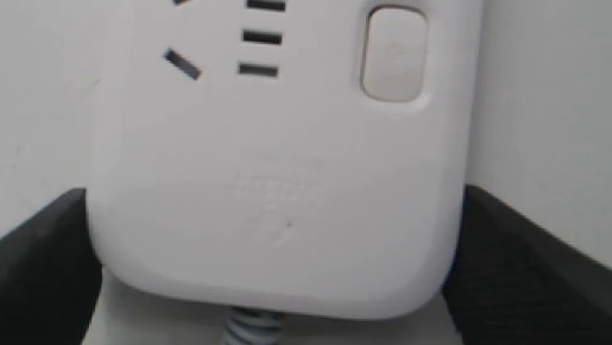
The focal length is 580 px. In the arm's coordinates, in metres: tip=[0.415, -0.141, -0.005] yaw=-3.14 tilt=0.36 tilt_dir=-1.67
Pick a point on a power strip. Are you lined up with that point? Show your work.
Power strip: pixel (282, 148)
Spot straight below the gripper: (275, 253)
Error right in the image ≈ 0.000 m
Error up in the image ≈ 0.023 m
Image right, in the arm's axes = (cos(yaw), sin(yaw)) = (cos(-3.14), sin(-3.14)) = (-1.000, -0.002)
Image up, in the arm's axes = (-sin(yaw), cos(yaw)) = (0.002, -1.000)
Move = error right · image right + error up · image up = 0.000 · (-1.000, -0.002) + 0.023 · (0.002, -1.000) = (0.000, -0.023) m
Goal = tip + move = (0.415, -0.141) + (0.000, -0.023) = (0.415, -0.164) m
Distance to move = √(0.000² + (-0.023)²) = 0.023 m
Lined up (within 0.02 m)? 0.023 ≥ 0.02, so no
